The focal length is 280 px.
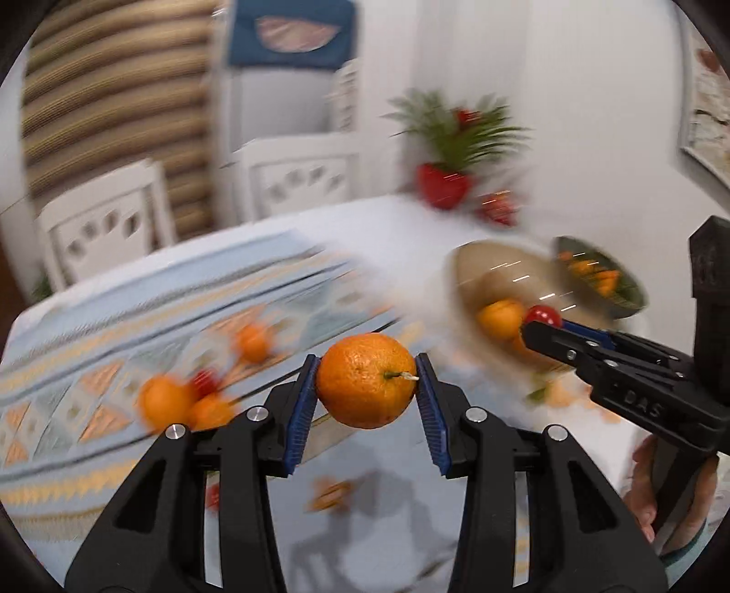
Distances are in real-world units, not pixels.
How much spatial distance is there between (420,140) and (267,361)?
2.490ft

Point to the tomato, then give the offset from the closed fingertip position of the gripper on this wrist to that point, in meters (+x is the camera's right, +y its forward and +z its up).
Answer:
(542, 314), offset (0.118, 0.029, 0.020)

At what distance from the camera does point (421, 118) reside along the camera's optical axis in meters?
0.629

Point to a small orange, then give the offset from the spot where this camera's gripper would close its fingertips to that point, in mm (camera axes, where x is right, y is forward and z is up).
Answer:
[365, 378], offset (0, -33, 4)

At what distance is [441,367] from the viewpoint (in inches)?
12.02

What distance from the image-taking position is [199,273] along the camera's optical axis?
1.326ft

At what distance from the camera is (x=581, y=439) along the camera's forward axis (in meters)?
0.237

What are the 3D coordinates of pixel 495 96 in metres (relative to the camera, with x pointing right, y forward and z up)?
(0.378, 0.603, 0.566)

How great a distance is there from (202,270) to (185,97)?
147.6 centimetres

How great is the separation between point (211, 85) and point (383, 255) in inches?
48.77

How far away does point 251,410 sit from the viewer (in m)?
0.075

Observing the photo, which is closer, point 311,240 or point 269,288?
point 269,288

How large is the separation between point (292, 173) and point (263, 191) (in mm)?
92

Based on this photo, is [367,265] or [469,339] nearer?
[469,339]

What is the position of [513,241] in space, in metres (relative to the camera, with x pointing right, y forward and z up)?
(0.394, 0.664, 0.135)

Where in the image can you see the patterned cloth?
(91,346)

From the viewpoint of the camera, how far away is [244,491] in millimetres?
46

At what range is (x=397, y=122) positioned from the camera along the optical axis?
0.698 metres

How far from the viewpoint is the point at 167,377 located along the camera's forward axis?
205 millimetres
